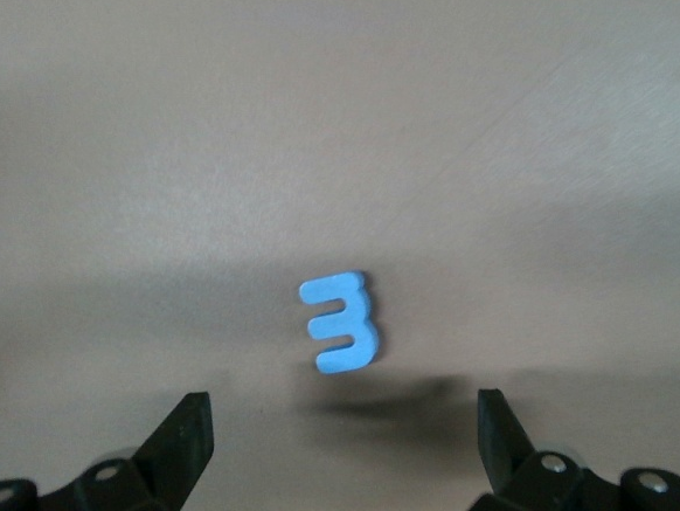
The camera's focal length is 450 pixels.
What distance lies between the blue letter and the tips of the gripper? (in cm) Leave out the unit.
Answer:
2.7
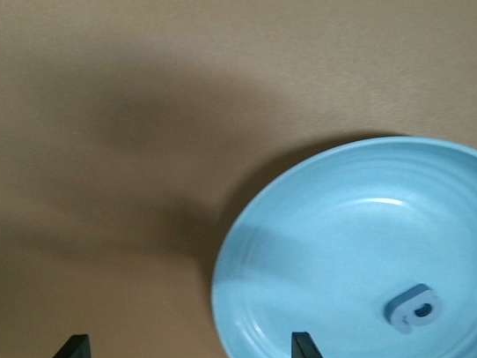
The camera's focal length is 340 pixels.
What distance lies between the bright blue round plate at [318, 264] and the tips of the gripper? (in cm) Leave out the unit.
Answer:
9.8
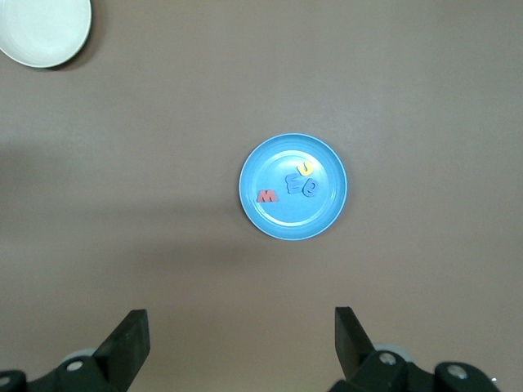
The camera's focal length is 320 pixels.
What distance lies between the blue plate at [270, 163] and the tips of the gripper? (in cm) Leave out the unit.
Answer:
44.6
